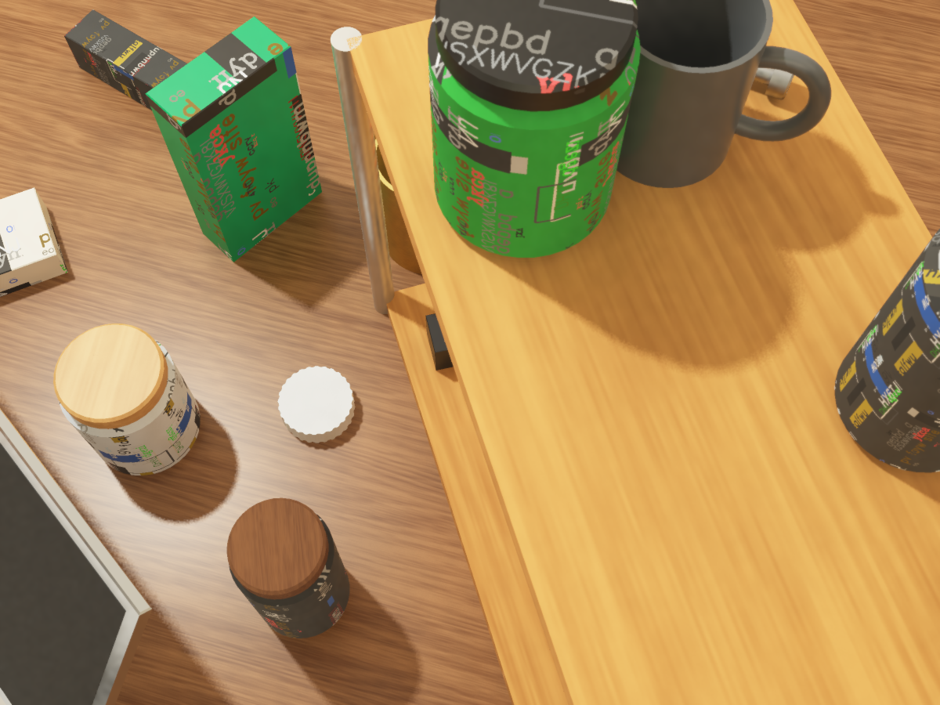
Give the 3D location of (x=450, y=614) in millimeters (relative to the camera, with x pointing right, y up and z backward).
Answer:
(-14, -182, -748)

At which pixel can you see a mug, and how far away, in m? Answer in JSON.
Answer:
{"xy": [706, 101], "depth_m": 0.481}

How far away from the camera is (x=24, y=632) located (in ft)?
2.141

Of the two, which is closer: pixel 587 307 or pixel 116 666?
pixel 587 307

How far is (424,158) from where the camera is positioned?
1.799 ft

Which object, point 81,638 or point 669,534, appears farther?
point 81,638

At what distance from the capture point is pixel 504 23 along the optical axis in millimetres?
425

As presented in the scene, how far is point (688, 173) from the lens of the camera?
531 millimetres

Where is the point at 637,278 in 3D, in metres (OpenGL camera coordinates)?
(0.080, 0.036, -0.518)

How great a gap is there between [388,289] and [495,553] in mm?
215

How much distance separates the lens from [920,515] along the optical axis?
0.467m

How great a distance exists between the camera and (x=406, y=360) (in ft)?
2.673

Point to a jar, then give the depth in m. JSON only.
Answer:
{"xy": [127, 399], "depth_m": 0.707}

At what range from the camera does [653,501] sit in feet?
1.540

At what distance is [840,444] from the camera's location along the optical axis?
48.1cm

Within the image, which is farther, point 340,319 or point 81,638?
point 340,319

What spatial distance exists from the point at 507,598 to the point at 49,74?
0.614m

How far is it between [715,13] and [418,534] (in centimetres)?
41.9

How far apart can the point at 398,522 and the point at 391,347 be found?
14.1 cm
